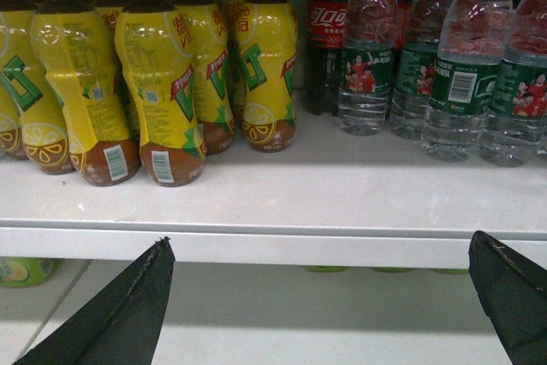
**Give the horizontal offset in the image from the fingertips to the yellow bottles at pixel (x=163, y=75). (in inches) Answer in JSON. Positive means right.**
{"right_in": -4.6}

